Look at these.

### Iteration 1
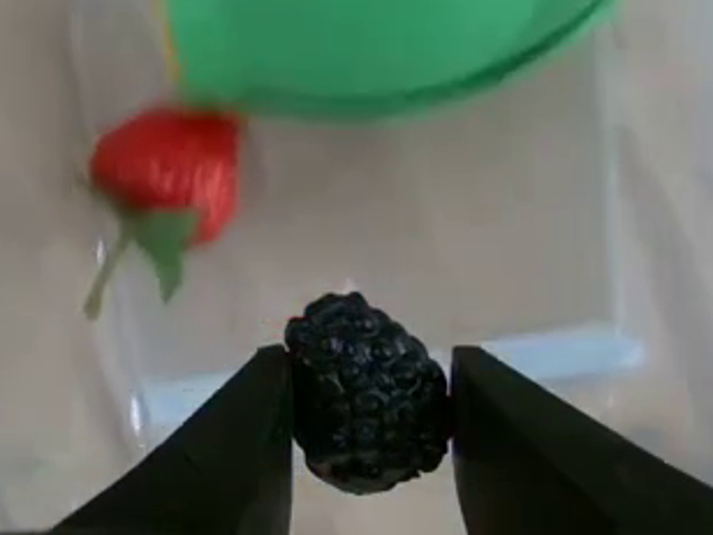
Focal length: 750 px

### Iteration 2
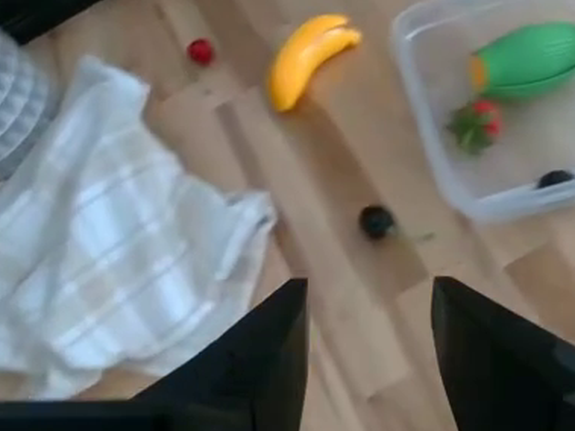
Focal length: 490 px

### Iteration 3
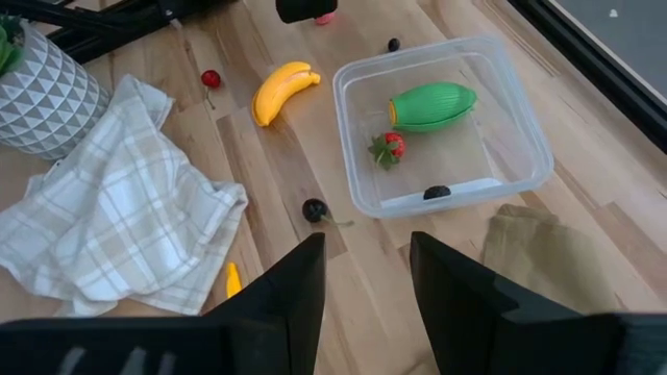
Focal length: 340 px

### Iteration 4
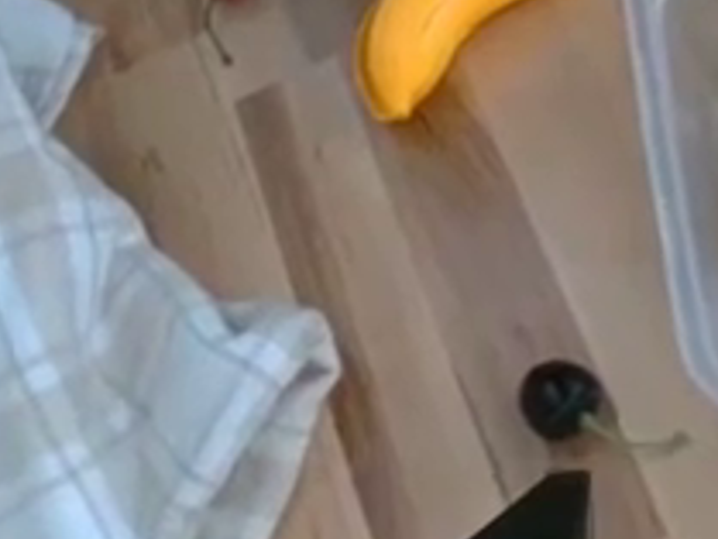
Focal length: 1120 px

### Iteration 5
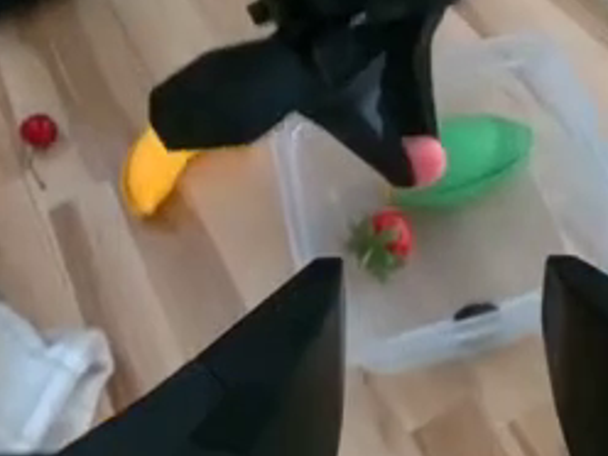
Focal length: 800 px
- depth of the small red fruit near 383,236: 43.4 centimeters.
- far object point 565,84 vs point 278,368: Point 565,84.
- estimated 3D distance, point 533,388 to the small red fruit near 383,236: 11.0 centimeters.
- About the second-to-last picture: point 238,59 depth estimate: 47.3 centimeters.
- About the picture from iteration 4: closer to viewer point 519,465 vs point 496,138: Point 519,465.
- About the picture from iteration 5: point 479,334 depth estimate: 42.2 centimeters.
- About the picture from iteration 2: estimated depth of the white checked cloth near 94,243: 35.4 centimeters.
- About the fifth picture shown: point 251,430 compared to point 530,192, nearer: Point 251,430.
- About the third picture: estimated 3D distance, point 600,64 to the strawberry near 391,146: 24.5 centimeters.
